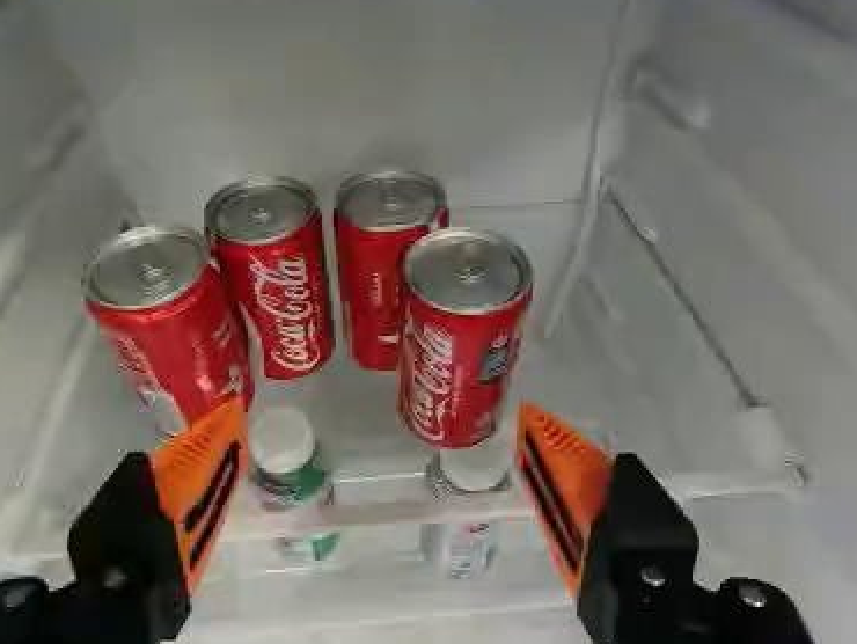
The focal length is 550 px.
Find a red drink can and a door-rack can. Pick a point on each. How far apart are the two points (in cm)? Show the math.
Red drink can: at (469, 279), depth: about 23.0 cm
Door-rack can: at (151, 283), depth: about 23.4 cm
Offset in the image plane: about 13.4 cm
Depth offset = 23.4 - 23.0 = 0.4 cm
Straight-line distance = sqrt(offset in the image plane^2 + depth offset^2) = sqrt(13.4^2 + 0.4^2) = 13.4 cm
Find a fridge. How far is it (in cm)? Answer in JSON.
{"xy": [721, 24], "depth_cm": 30.0}
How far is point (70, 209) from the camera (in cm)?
34.4
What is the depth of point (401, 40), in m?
0.366
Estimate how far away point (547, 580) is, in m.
0.403
